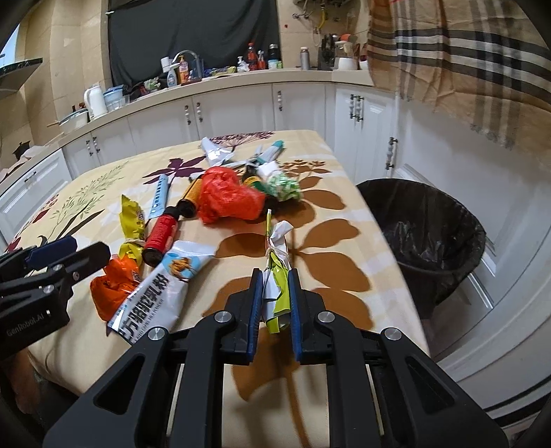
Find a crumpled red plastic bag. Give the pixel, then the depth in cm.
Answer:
(229, 197), 17.1 cm

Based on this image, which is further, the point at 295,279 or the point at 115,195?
the point at 115,195

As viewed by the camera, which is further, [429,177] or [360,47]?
[360,47]

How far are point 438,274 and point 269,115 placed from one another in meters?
1.124

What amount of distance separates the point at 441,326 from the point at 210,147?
73.7 cm

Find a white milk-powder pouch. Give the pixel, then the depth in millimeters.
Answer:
(159, 286), 129 millimeters

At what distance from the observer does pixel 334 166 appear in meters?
0.292

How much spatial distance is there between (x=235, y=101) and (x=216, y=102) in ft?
0.334

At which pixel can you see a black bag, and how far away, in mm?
[433, 234], 375 mm

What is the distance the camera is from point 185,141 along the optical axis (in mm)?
1118

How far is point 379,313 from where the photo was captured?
12.2 centimetres

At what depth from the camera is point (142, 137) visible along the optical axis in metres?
1.053

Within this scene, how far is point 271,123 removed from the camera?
111.9cm

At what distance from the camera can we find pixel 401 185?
0.410 m

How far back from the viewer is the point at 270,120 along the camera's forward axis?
110.7 cm

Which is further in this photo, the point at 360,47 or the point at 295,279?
the point at 360,47

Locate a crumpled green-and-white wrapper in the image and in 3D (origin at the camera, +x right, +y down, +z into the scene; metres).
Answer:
[275, 286], at (0.000, 0.033, 0.111)

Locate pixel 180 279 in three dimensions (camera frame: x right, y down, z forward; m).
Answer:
(-0.066, 0.038, 0.137)

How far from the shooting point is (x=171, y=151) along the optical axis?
0.456 metres

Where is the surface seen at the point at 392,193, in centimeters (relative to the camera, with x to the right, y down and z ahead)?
(25.4, -6.6, 41.7)

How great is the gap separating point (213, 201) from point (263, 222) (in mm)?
55
